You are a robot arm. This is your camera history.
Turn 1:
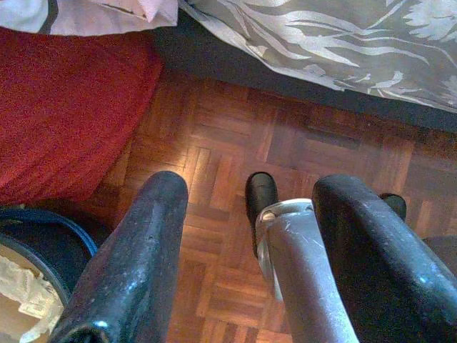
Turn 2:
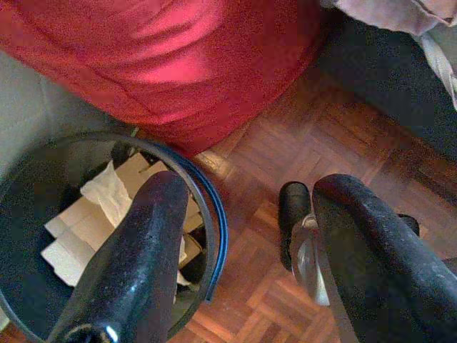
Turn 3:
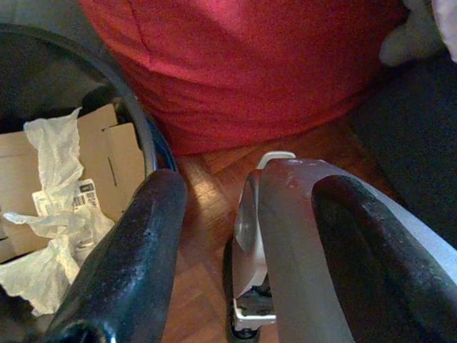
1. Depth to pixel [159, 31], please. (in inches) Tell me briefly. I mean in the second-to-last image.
Roughly 9.9 in from the viewpoint.
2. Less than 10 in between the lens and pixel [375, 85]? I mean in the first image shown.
no
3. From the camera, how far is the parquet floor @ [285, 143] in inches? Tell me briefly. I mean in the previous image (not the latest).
Maybe 25.4 in.
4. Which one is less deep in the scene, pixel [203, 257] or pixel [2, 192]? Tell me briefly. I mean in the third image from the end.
Pixel [2, 192].
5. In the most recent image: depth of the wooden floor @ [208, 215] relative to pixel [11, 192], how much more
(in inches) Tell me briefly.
The wooden floor @ [208, 215] is farther by 6.5 in.
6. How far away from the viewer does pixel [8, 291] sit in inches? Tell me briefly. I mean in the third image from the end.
It's about 19.7 in away.
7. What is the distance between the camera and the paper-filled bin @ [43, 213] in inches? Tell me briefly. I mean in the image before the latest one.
It's about 18.6 in away.
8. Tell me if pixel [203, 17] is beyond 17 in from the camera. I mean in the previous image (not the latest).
no
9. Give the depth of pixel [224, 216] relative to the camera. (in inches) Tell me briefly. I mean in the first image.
I'd say 25.6 in.
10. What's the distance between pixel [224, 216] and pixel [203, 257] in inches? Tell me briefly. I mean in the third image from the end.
Somewhere around 4.1 in.
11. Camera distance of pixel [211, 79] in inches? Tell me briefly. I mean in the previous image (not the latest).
Estimated at 14.3 in.
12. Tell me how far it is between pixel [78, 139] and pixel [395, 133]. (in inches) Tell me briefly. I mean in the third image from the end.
Around 25.5 in.
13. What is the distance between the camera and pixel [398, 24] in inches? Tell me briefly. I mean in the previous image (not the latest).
Pixel [398, 24] sits about 11.5 in away.
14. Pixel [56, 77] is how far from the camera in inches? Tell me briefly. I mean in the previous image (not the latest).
Maybe 12.1 in.
